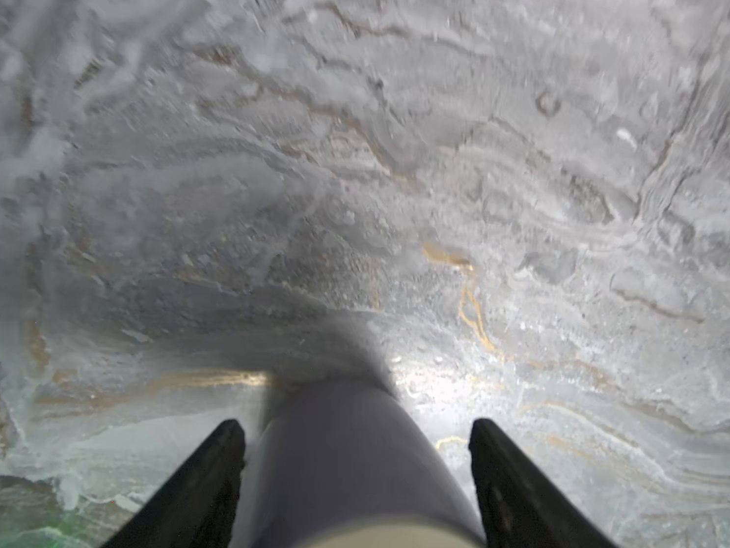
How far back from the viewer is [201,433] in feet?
0.520

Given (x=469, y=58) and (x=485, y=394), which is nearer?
(x=469, y=58)

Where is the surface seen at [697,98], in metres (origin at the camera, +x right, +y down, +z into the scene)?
(0.188, -0.093, 0.184)

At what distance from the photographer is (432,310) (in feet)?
0.563

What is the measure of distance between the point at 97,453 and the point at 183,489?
121 mm

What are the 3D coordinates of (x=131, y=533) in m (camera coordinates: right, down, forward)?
(-0.041, 0.043, 0.061)

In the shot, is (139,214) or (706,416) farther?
(706,416)

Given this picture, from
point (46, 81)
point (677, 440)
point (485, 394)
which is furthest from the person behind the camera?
point (677, 440)

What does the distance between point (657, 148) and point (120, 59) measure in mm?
272

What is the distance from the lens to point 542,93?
0.548 feet

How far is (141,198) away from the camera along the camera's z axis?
14.0 cm

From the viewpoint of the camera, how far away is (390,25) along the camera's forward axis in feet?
0.489

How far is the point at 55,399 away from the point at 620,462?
297 mm

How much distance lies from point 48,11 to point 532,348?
10.45 inches

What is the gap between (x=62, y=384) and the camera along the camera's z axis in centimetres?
14.5

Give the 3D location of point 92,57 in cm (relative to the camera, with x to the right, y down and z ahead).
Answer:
(-11.4, -8.4, 13.0)

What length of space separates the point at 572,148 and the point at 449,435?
0.514 ft

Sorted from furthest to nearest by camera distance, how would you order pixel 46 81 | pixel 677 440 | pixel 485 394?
pixel 677 440
pixel 485 394
pixel 46 81

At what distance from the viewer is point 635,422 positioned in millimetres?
204

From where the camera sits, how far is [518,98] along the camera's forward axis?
0.542ft

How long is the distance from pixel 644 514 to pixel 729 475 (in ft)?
0.210

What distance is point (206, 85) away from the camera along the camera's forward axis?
0.139 m

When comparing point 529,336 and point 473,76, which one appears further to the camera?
point 529,336
